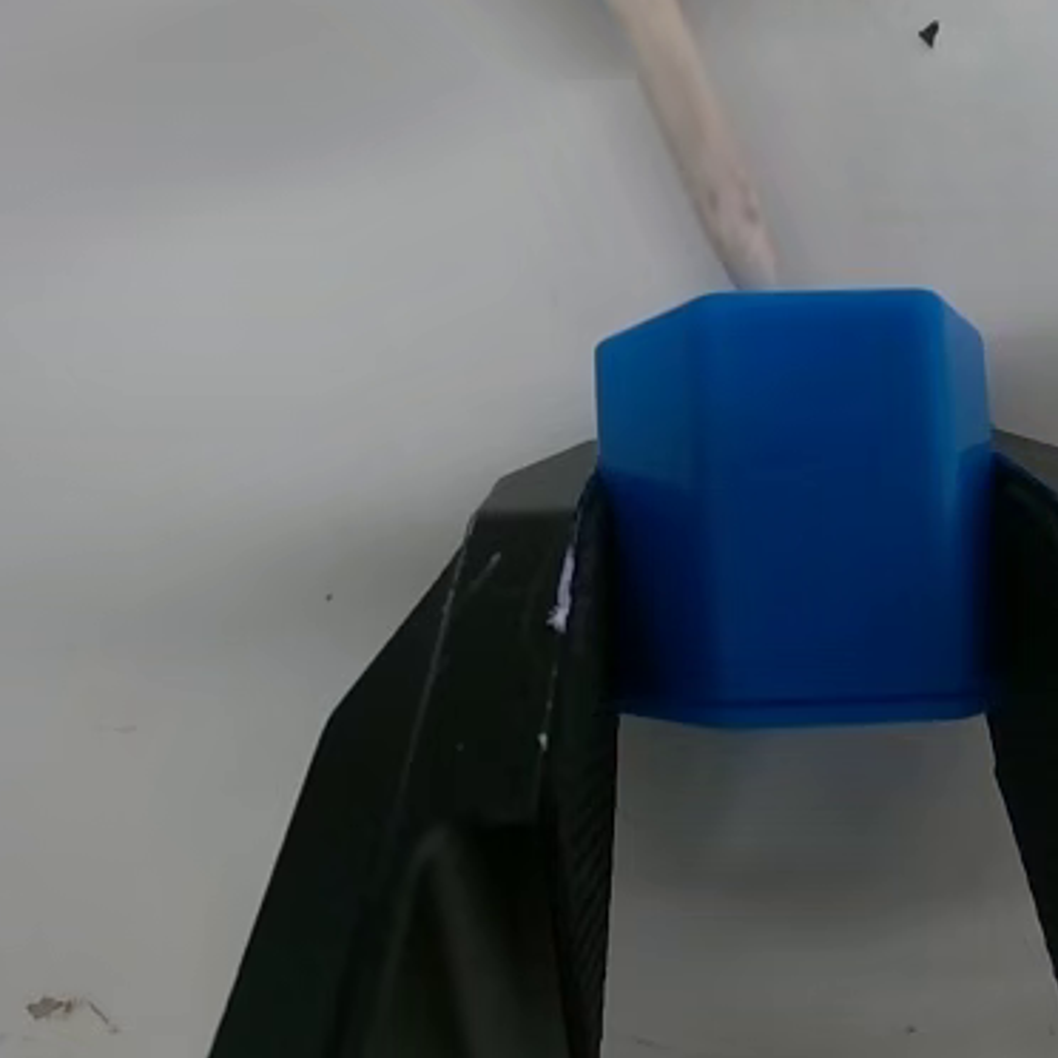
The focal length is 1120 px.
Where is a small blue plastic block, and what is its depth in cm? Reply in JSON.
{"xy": [792, 439], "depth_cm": 7.8}
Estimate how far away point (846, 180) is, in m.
0.106
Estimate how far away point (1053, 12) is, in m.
0.109
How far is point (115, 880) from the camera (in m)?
0.099
